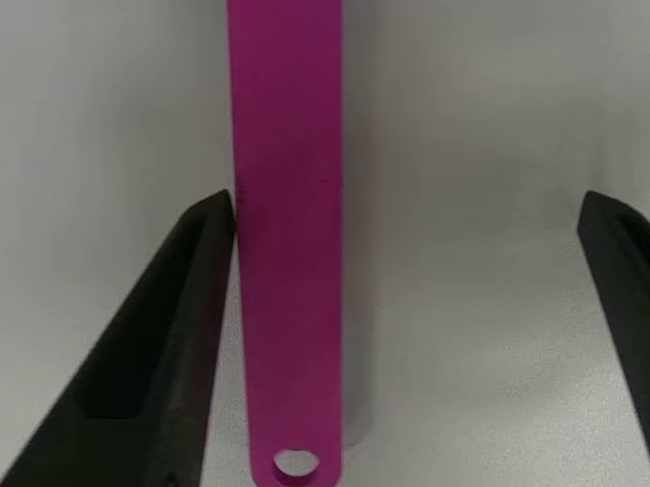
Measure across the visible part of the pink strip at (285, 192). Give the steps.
Real size ≈ 1.9 cm
Endpoints: (237, 192), (340, 192)
Size in pixels = 340 - 237 = 103 px
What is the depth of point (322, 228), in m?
0.12
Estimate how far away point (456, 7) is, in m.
0.12
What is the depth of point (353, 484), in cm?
15.2
